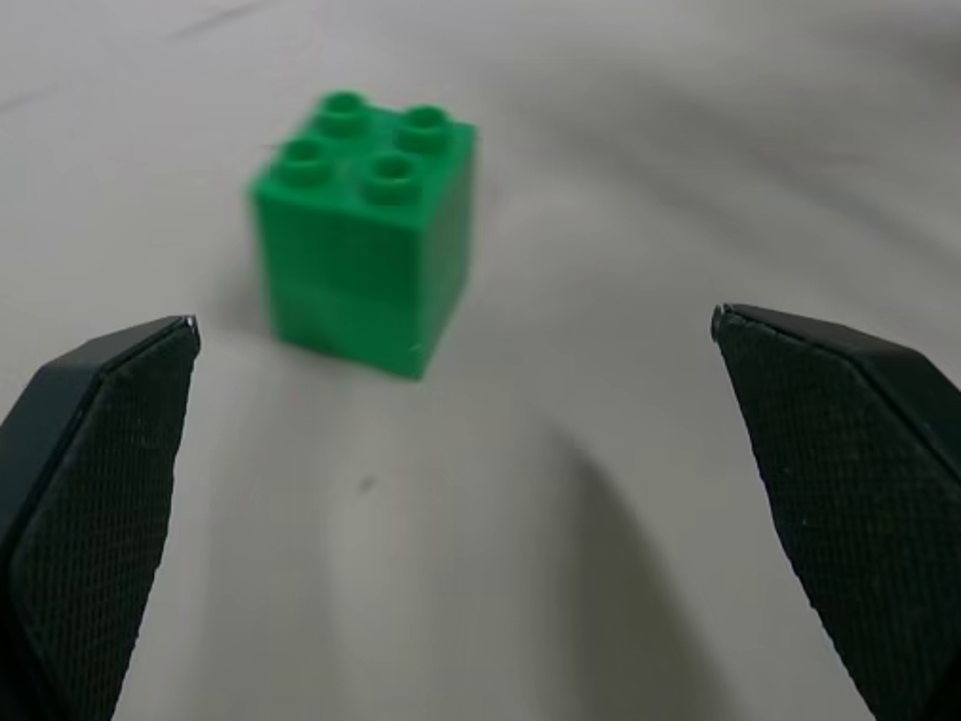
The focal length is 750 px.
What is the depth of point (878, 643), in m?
0.068
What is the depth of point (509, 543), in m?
0.111
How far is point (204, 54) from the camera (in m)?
0.224
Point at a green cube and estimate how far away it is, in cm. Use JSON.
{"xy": [366, 231], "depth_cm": 11.7}
